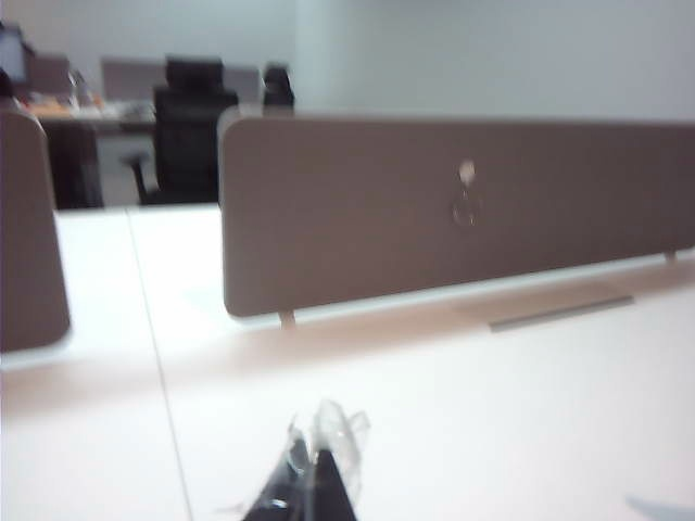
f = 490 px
How far would I have to move to get from the spot at pixel <176, 245> to the spot at pixel <156, 131> in a straight line? Answer in feet. Number only.
Answer:
6.2
From where this photo was taken, how far away is the spot at pixel <98, 115>? Answer in feet. Number only.
Answer:
10.9
In terms of depth, which comes first from the camera: the spot at pixel <525, 179> or the spot at pixel <156, 131>?
Answer:
spot at pixel <525, 179>
Who's farther from the camera here, the spot at pixel <658, 164> or the spot at pixel <86, 111>?
Answer:
spot at pixel <86, 111>
distance camera the spot at pixel <100, 125>
Answer in feet. Number only.
Answer:
11.0
Give me the direct distance from the spot at pixel <100, 125> to the spot at pixel <525, 179>. Answer in feet. Number only.
Answer:
10.8
Please tell me the depth of the spot at pixel <176, 245> as seen from the camera. Answer in feet. Number only.
Answer:
3.6
